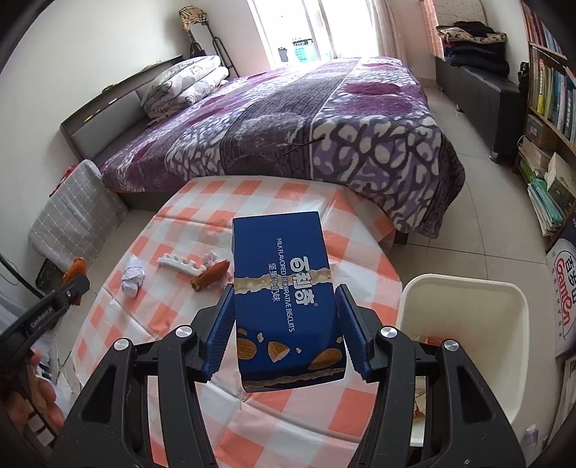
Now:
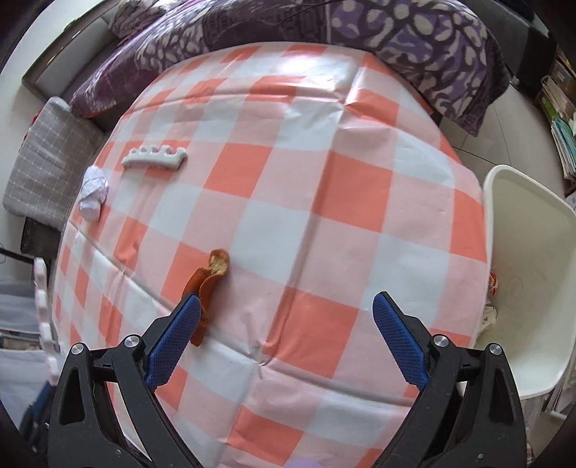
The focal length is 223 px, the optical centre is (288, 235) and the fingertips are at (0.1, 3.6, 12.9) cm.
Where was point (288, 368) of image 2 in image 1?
[257, 404]
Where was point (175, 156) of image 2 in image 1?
[199, 271]
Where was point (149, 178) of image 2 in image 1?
[179, 280]
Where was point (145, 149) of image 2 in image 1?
[177, 258]
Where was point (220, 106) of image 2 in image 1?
[230, 238]
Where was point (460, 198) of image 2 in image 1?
[377, 308]
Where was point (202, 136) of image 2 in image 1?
[217, 258]
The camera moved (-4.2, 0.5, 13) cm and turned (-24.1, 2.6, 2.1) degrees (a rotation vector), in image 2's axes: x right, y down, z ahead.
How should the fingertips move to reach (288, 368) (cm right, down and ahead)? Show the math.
Same point in image 1: (257, 404)
Lens distortion: too large to triangulate
Depth by eye ≈ 14.2 cm
Right of the camera ≈ 0.0 cm
Down from the camera ≈ 9.7 cm
From the fingertips = (right, down, depth) - fingertips = (0.0, 9.7, 14.2) - (0.1, 3.6, 12.9) = (-0.1, 6.1, 1.3) cm
Between the fingers? no
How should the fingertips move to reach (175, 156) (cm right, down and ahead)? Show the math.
Same point in image 1: (199, 271)
Lens distortion: too large to triangulate
Depth by eye ≈ 21.5 cm
Right of the camera ≈ -12.6 cm
Down from the camera ≈ -8.8 cm
From the fingertips = (right, down, depth) - fingertips = (-12.6, -8.8, 21.5) - (0.1, 3.6, 12.9) = (-12.7, -12.4, 8.6) cm
Between the fingers? no
